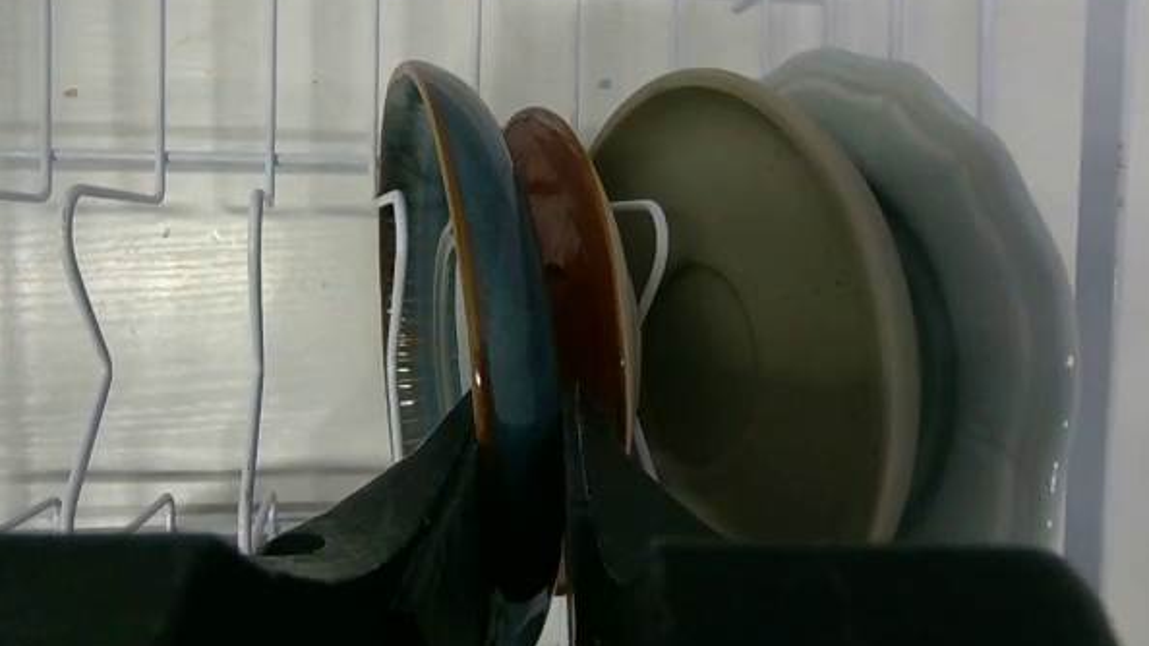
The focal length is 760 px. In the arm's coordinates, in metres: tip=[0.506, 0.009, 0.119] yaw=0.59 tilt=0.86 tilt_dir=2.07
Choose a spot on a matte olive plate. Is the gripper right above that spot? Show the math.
Matte olive plate: pixel (780, 364)
Going straight down, the gripper lands at: (529, 405)
Gap right in the picture ≈ 0.053 m
Gap up in the picture ≈ 0.007 m
Picture right, in the arm's axes = (cos(yaw), sin(yaw)) = (cos(0.59), sin(0.59)) = (0.831, 0.556)
Picture up, in the arm's axes = (-sin(yaw), cos(yaw)) = (-0.556, 0.831)
Move = gap right * picture right + gap up * picture up = 0.053 * (0.831, 0.556) + 0.007 * (-0.556, 0.831) = (0.040, 0.035) m
Target = tip + move = (0.506, 0.009) + (0.040, 0.035) = (0.546, 0.044) m
Distance to move = sqrt(0.040^2 + 0.035^2) = 0.053 m
Lined up (within 0.02 m)? 0.053 >= 0.02, so no
